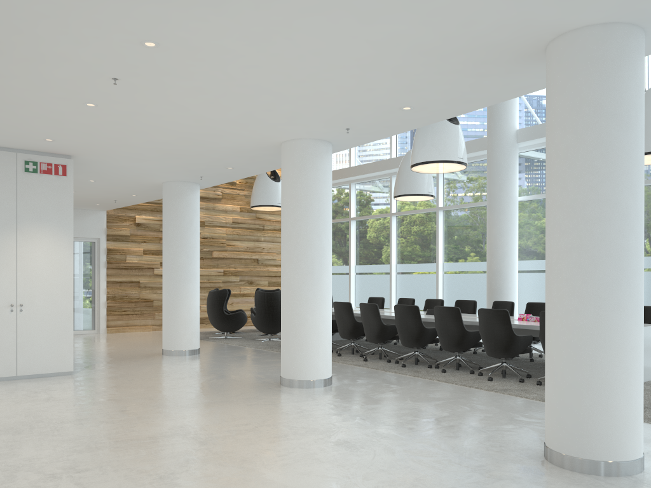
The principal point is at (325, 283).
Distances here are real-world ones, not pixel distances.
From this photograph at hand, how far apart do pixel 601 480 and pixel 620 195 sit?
1930mm

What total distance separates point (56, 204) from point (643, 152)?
711 cm

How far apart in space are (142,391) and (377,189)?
1067cm

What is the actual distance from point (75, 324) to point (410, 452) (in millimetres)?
11713

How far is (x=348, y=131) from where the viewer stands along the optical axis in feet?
21.9

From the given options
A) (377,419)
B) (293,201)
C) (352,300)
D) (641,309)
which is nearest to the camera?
(641,309)

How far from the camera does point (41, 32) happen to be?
4.02 metres

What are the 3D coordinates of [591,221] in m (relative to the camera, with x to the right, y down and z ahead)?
(1.83, -0.42, 3.88)

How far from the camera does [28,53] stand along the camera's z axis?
4.39 metres

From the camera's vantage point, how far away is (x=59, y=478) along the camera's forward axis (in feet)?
12.5

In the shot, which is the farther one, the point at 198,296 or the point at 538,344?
the point at 538,344

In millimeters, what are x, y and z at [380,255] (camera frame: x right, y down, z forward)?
(1553, -789, 15921)

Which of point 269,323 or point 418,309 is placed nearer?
point 418,309

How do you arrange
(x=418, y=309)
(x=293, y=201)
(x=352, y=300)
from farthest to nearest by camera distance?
1. (x=352, y=300)
2. (x=418, y=309)
3. (x=293, y=201)

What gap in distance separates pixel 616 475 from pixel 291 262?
14.1ft

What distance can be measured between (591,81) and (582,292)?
57.5 inches

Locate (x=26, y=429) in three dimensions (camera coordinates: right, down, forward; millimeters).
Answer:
(-2671, 1312, 5034)

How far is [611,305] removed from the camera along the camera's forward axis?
3851 mm

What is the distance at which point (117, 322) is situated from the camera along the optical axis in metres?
14.4

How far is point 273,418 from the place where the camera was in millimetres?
5466

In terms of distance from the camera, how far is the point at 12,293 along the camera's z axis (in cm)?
752

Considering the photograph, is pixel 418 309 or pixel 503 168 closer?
pixel 418 309

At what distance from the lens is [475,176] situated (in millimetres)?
13550
